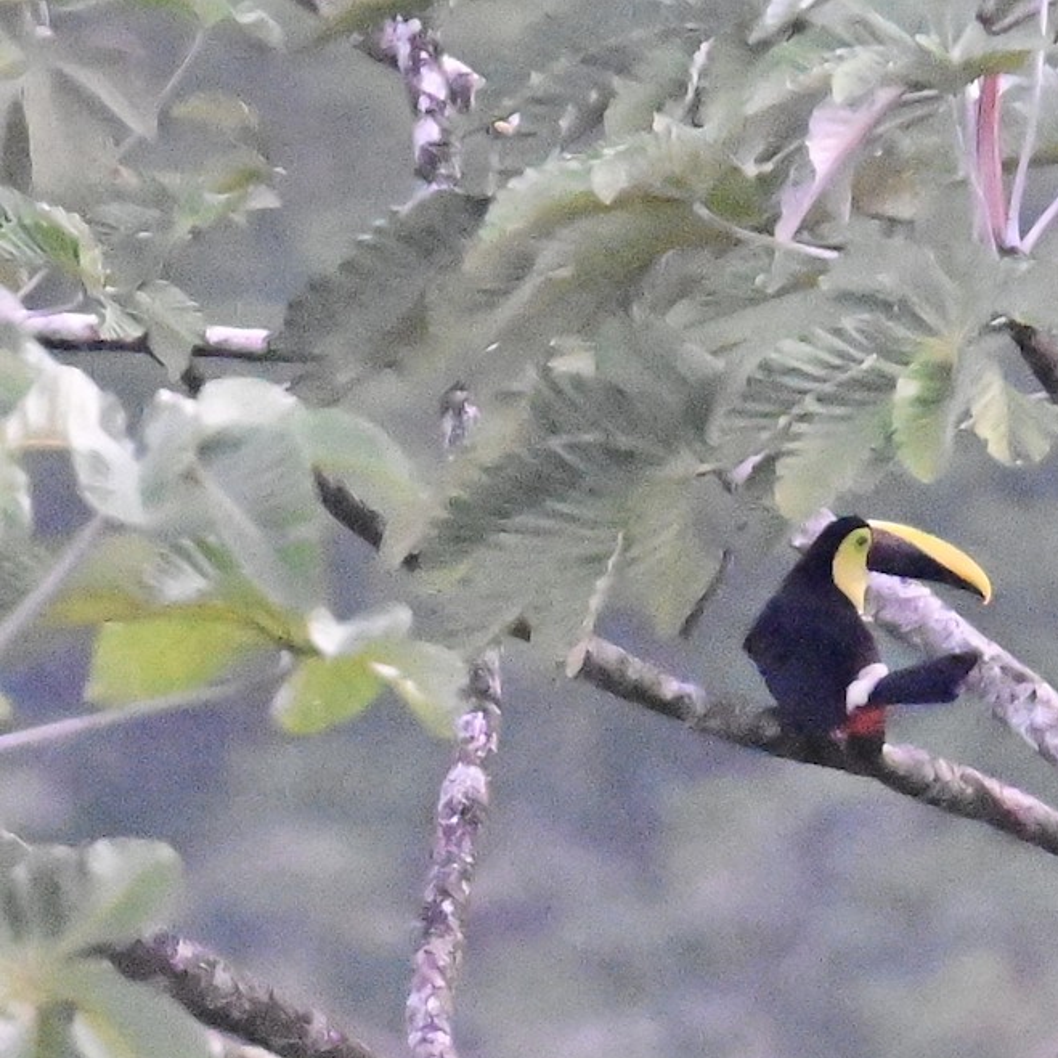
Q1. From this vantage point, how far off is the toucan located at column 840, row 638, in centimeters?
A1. 457 cm

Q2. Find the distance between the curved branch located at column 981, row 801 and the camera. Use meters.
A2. 4.09 m

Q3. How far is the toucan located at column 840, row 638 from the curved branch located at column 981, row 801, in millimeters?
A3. 531 mm

